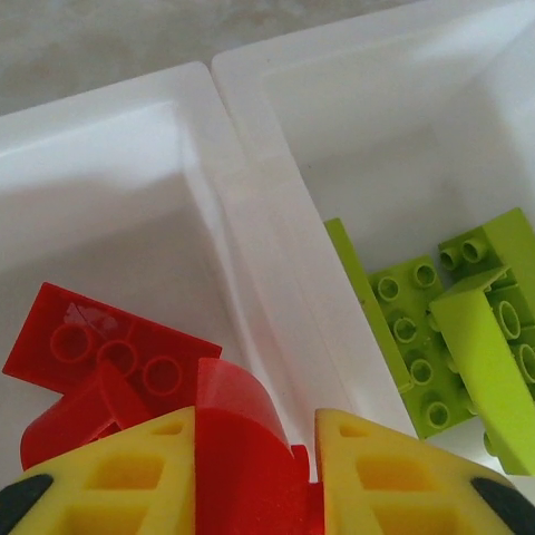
If the lime green bricks were moved slightly rightward in the frame, would it get farther from the small red studded brick at pixel (242, 457) in the image?
A: no B: yes
Answer: B
Pulled directly away from the camera, would the lime green bricks lead the way ahead of the small red studded brick at pixel (242, 457)?
A: yes B: no
Answer: A
Turning the picture 90 degrees anticlockwise into portrait, which half would hold the lime green bricks, the top or bottom?
A: top B: bottom
Answer: A
